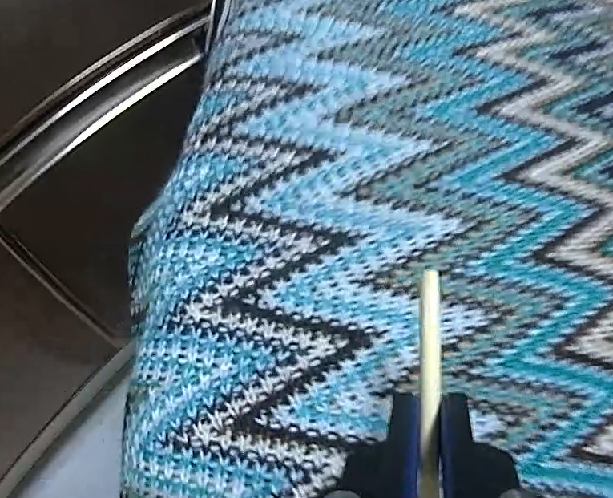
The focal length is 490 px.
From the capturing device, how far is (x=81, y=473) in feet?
1.86

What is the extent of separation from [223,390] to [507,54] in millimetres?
215

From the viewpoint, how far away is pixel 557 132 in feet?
0.69

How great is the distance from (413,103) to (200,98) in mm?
100

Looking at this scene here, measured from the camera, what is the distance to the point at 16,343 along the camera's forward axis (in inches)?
14.53

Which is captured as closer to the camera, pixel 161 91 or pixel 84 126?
pixel 84 126

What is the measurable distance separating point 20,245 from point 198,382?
229 millimetres

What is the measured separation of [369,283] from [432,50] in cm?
13.3

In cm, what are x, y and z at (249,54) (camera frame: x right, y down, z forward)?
(-3.1, -9.4, 22.7)

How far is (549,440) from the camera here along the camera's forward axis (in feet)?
0.49

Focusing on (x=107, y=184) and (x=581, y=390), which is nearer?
(x=581, y=390)

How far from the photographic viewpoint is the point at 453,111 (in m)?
0.21

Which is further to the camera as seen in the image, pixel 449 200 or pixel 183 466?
pixel 449 200

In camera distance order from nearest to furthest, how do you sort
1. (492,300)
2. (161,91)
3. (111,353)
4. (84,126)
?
(492,300), (84,126), (161,91), (111,353)

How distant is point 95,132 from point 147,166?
66mm

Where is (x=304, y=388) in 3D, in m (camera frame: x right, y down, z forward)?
(-0.002, 0.046, 0.159)

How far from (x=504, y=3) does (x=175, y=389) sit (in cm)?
26.9

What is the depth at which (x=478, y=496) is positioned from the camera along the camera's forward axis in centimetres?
7.8

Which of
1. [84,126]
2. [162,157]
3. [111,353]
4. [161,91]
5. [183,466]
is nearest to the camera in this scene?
[183,466]

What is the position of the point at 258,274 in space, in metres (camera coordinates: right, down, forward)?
(-0.017, 0.009, 0.176)

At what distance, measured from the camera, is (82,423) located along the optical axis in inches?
23.16

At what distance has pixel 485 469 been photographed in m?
0.09

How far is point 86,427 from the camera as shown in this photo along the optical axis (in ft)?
1.93
